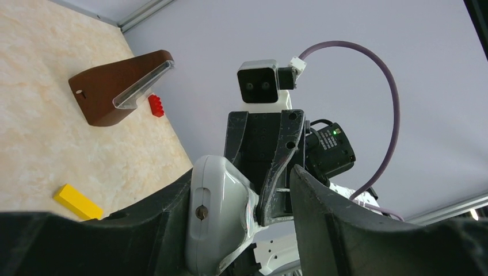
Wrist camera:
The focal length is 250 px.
Work out how far left or right the yellow block is from the claw. (Unit: meters)
0.274 left
The yellow block: still ahead of the fingertips after they advance 0.06 m in the direction they face? (yes/no)
yes
